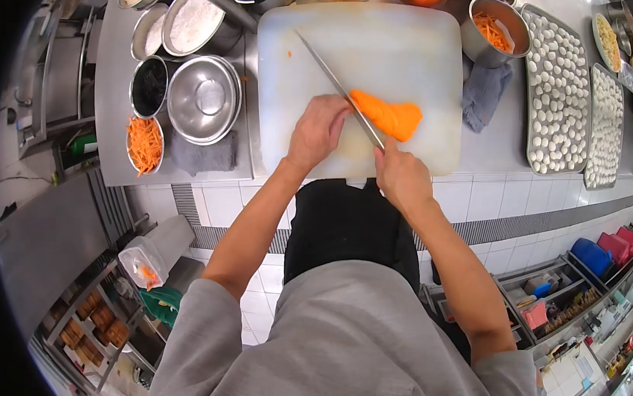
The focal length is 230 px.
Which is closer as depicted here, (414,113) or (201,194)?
(414,113)

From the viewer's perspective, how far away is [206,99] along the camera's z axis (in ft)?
1.33

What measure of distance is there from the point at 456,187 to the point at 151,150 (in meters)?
1.50

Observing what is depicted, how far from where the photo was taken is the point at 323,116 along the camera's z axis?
32.9 centimetres

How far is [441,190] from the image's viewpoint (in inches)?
49.83

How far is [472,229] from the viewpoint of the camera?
1.46 metres

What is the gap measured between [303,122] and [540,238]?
2210 millimetres

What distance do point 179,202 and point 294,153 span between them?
4.737 ft

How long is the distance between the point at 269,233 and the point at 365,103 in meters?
0.27

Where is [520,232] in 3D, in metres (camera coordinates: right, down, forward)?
(1.621, 0.314, 1.339)

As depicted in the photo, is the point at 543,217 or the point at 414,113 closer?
the point at 414,113

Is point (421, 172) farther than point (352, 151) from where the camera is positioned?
No

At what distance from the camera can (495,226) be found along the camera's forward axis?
56.18 inches

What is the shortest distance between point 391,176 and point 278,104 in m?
0.24

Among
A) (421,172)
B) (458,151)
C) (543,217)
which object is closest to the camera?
(421,172)

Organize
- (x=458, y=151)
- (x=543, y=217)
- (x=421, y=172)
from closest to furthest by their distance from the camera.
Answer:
(x=421, y=172) → (x=458, y=151) → (x=543, y=217)

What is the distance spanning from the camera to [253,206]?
14.58 inches

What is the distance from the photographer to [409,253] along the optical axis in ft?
1.79

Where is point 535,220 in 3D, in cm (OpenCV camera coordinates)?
(178.5, 22.5, 128.9)

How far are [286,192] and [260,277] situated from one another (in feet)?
4.58

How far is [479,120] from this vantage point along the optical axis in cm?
37.4

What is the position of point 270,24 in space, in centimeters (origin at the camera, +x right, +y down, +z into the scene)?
(-9.8, -31.7, 34.2)

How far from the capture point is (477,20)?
0.28 meters
